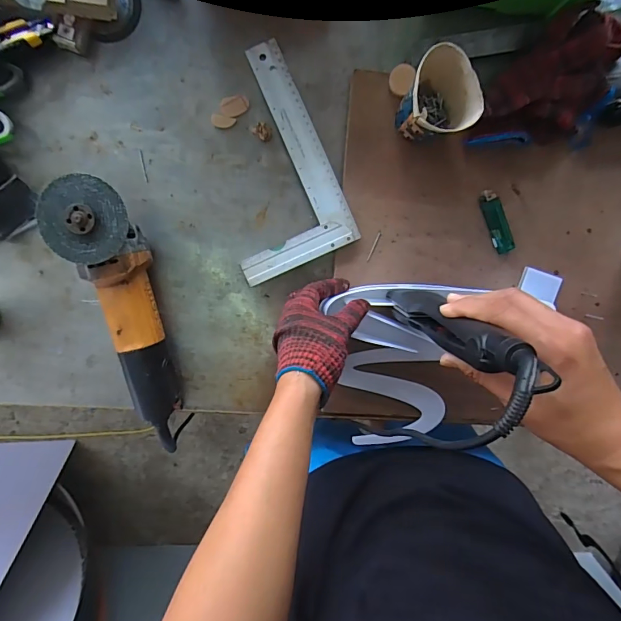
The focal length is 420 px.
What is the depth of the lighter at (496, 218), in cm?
52.5
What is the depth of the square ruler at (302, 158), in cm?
50.3
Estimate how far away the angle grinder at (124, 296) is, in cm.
48.9
